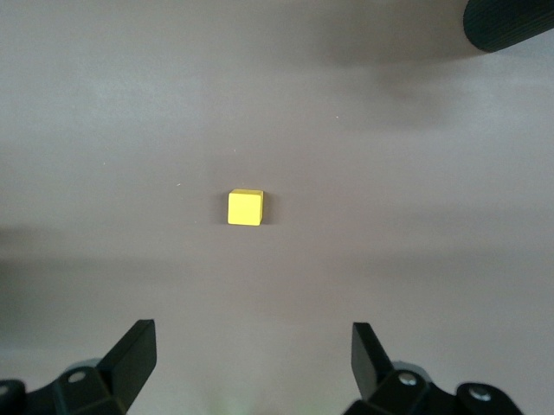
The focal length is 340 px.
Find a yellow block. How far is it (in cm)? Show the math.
Pixel: (245, 201)
Edge pixels: (244, 224), (246, 189)
Size in the image = √((246 − 244)² + (224 − 189)²) = 35 px
Real size ≈ 5.5 cm
Distance from the camera = focal length × real size / size in the image = 340 × 5.5 / 35 = 53.4 cm
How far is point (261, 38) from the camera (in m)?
0.514
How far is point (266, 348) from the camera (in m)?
0.623
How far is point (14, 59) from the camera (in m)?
0.531
